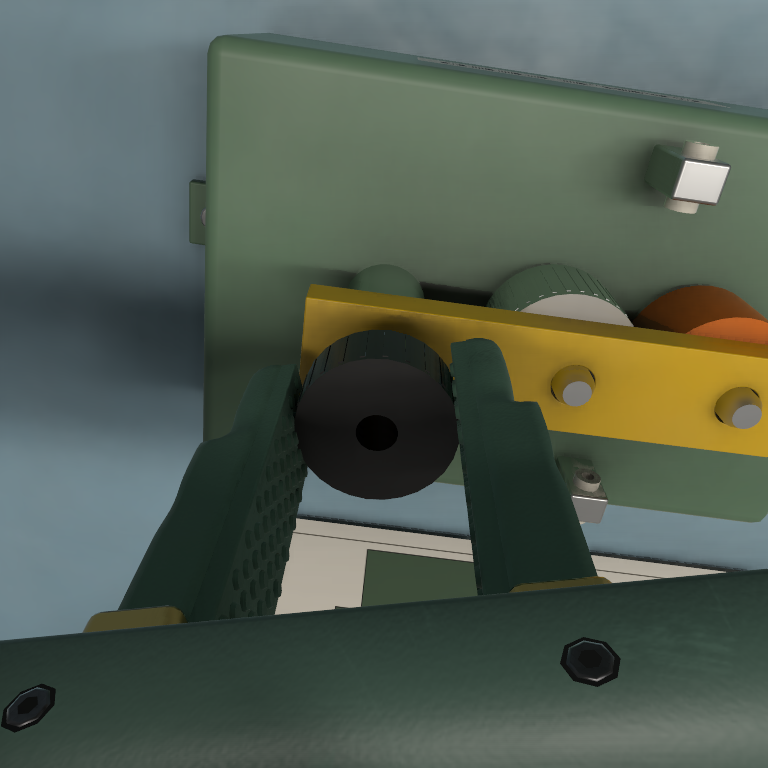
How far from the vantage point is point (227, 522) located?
0.337 feet

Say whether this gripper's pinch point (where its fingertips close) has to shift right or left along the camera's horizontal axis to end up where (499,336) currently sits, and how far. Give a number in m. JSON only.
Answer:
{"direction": "right", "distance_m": 0.029}

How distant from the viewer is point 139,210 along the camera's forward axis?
0.855 feet

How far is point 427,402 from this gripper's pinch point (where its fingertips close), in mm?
21

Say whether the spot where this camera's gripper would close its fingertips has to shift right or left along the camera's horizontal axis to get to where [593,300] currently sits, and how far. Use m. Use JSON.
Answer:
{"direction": "right", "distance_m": 0.054}

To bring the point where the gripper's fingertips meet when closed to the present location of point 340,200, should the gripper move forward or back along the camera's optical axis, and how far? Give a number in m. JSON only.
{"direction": "forward", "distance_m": 0.034}

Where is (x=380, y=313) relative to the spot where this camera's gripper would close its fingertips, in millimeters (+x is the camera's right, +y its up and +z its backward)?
(0, 18, -9)

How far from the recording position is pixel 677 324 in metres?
0.179

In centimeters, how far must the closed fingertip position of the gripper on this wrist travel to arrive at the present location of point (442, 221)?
6.2

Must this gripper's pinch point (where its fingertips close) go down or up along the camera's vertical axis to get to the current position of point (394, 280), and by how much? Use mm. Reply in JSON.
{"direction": "up", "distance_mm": 30}

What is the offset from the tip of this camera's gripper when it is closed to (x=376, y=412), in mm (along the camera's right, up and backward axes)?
(-1, -4, 17)

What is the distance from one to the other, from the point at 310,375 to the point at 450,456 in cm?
3.4

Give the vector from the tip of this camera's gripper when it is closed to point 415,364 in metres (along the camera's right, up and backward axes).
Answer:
(0.007, 0.005, 0.021)

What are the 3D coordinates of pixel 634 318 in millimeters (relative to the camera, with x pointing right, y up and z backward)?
(75, 20, -201)

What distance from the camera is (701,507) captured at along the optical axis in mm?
233

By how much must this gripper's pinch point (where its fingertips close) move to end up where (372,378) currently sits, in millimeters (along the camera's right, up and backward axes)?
(-1, 3, 21)

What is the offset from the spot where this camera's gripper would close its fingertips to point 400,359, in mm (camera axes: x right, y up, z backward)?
(4, 6, 22)

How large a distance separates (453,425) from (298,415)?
3.2 cm

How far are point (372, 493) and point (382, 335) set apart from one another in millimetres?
34

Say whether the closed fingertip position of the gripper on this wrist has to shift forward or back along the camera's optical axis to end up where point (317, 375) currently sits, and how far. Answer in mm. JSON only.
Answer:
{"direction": "back", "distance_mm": 19}
